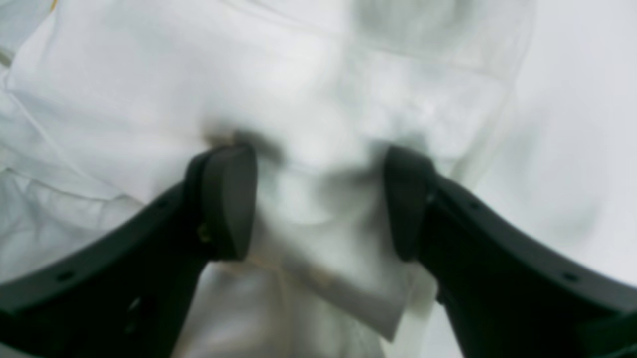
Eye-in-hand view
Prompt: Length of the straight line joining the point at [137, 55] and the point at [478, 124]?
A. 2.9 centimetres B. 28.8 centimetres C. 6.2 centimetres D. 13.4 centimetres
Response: D. 13.4 centimetres

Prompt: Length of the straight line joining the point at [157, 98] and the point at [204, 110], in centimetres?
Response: 2.1 centimetres

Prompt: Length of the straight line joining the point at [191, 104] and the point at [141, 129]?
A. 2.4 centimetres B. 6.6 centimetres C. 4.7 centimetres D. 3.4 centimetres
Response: A. 2.4 centimetres

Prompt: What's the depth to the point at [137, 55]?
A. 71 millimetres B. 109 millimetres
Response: B. 109 millimetres

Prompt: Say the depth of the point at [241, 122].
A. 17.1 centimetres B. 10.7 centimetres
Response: B. 10.7 centimetres

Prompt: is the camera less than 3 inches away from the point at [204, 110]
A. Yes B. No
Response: B. No

